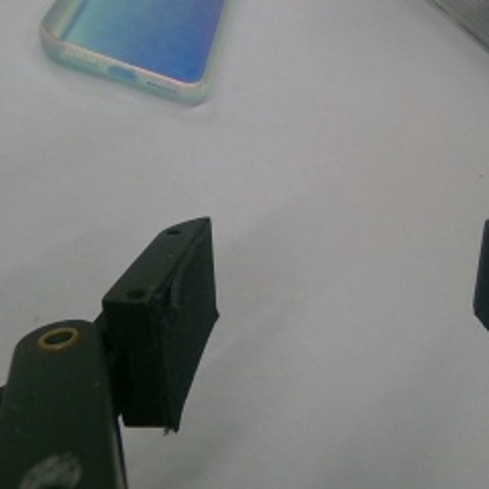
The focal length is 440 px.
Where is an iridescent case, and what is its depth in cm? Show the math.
Position in the image: (137, 41)
Edge pixels: (47, 51), (210, 51)
Size in the image = 210 - 47 = 163 px
Physical size ~ 7.4 cm
Depth = focal length * physical size / size in the image = 440 * 7.4 / 163 = 20.0 cm
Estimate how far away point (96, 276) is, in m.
0.15
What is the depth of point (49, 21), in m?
0.20
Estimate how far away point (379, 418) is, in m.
0.17
